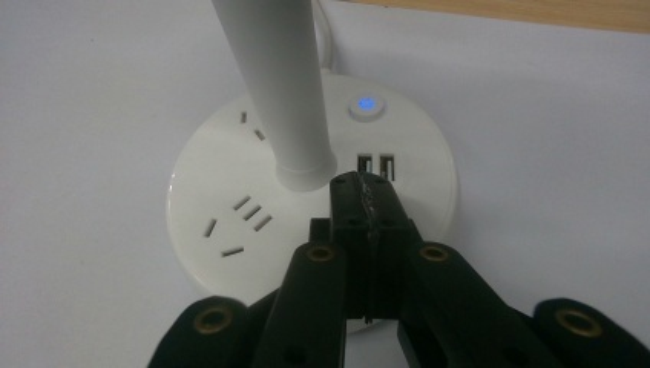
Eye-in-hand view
Operator: Depth to point column 610, row 239, please.
Robot: The depth is 135 mm.
Operator: Say the depth of point column 129, row 325.
Robot: That's 134 mm.
Operator: What's farther from the viewpoint: point column 282, row 200 or point column 134, row 48?
Robot: Point column 134, row 48 sits farther back.
